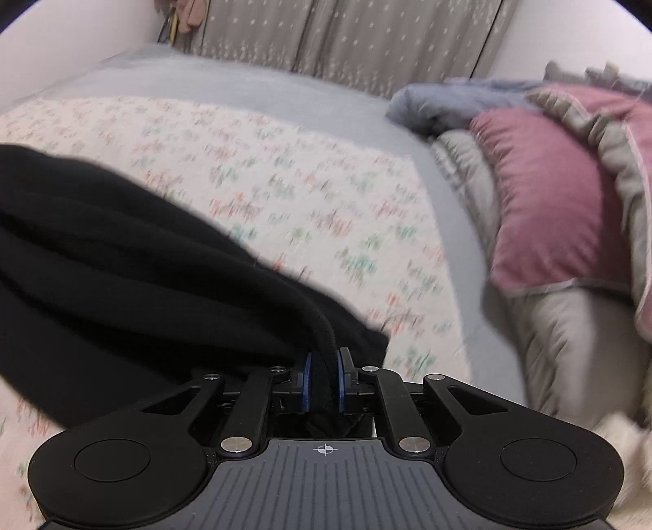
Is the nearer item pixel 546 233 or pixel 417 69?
pixel 546 233

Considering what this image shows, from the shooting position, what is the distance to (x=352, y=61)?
1.72m

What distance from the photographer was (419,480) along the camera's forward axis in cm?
4.7

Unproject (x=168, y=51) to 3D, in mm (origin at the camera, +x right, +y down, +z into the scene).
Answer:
(-786, -1164, 1036)

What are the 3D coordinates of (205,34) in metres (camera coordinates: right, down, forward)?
(-0.924, -1.918, 1.612)

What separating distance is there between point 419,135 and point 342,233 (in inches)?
25.96

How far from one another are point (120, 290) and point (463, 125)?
2.634ft

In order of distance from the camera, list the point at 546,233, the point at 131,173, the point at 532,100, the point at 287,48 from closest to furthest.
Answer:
the point at 546,233, the point at 131,173, the point at 532,100, the point at 287,48

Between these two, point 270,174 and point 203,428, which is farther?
point 270,174

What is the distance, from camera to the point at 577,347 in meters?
0.19

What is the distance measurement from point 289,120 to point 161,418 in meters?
0.65

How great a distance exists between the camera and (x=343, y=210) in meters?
0.37

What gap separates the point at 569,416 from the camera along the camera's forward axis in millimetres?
175

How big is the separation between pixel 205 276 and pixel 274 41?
2322mm

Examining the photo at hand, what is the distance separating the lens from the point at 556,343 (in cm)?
21.5

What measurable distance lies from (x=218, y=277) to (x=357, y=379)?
0.08 metres

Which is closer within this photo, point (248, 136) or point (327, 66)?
point (248, 136)

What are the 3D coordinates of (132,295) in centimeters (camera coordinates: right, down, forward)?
(-9.8, 0.5, 13.3)

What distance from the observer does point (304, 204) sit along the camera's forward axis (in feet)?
1.18

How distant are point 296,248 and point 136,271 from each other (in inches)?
7.11

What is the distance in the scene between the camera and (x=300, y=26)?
1549 mm

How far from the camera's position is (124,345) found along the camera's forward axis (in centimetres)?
15.2

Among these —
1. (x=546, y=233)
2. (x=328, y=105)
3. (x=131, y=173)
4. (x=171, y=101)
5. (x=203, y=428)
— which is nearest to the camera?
(x=203, y=428)
